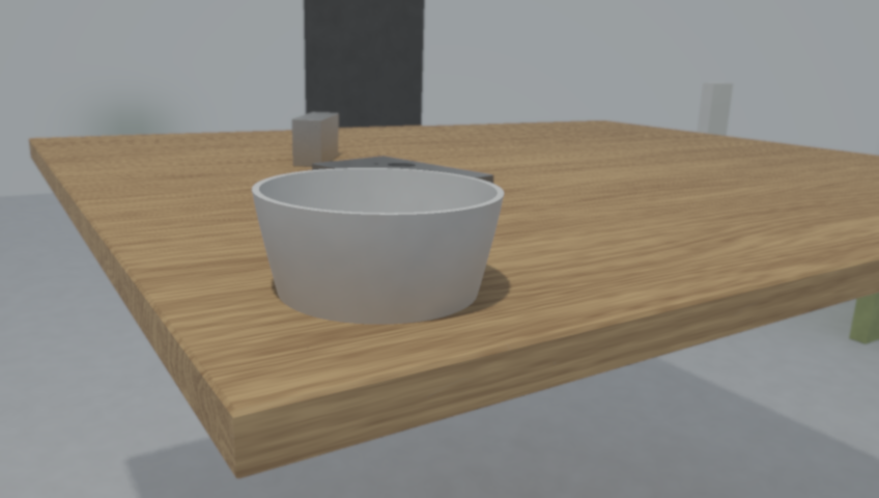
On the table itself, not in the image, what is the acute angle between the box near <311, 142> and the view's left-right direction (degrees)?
86°
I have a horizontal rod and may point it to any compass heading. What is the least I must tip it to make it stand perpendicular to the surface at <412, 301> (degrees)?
13°
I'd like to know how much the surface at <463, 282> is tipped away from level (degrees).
77°
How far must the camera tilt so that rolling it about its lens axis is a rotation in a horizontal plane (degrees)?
75°
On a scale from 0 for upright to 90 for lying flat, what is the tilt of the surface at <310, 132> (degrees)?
0°
